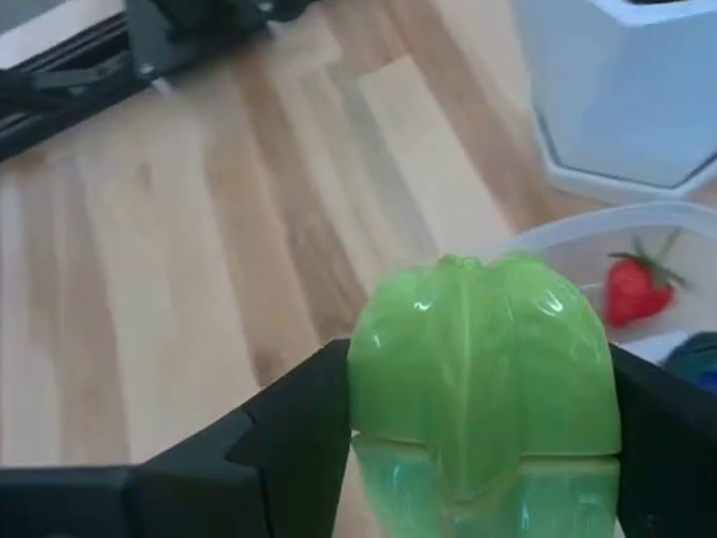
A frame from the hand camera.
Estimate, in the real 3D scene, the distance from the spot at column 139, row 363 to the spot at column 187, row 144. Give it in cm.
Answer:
Best guess: 17.2 cm.
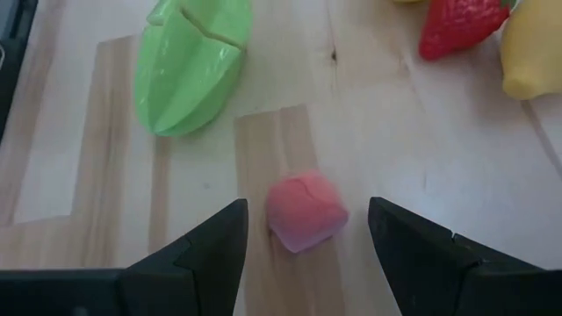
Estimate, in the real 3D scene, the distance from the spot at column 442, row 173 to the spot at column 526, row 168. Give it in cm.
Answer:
Best guess: 3.2 cm.
